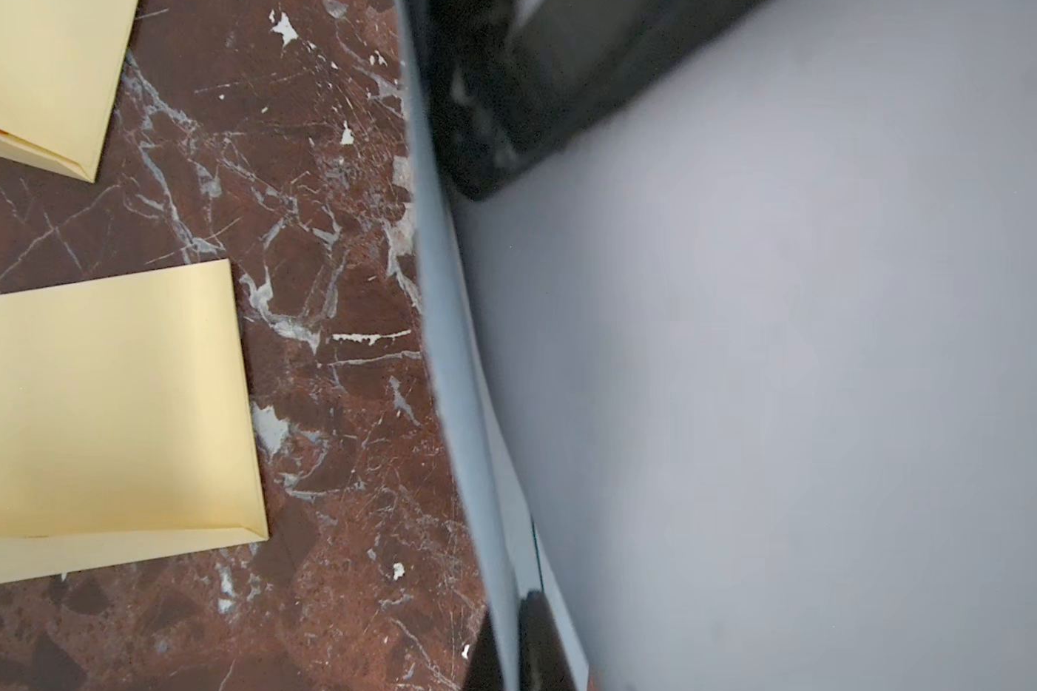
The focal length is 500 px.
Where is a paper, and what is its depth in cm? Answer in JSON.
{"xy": [37, 426], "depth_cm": 20.6}
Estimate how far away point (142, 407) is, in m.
0.207
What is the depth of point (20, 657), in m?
0.206
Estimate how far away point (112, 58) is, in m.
0.209
